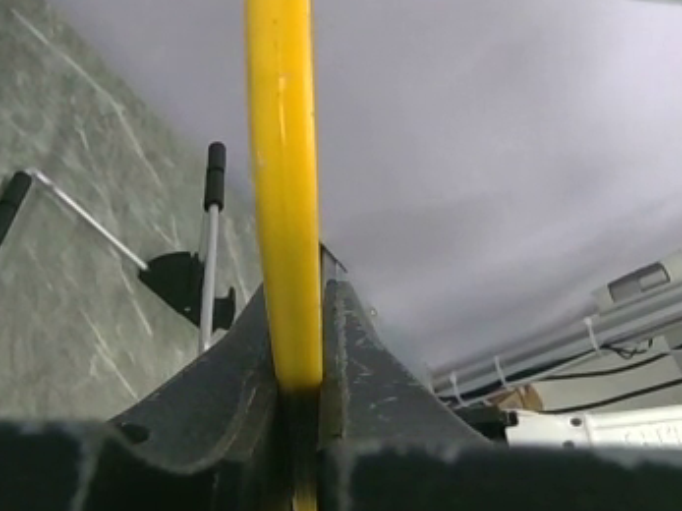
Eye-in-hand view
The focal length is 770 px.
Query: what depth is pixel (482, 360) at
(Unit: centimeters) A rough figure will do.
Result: about 89 centimeters
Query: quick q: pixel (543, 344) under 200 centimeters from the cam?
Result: yes
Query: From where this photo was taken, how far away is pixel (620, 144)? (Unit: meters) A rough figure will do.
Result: about 0.70 meters
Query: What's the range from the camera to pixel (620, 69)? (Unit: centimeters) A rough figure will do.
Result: about 64 centimeters
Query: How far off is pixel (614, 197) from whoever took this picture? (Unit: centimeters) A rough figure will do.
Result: about 75 centimeters
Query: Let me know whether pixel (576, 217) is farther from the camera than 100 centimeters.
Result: no
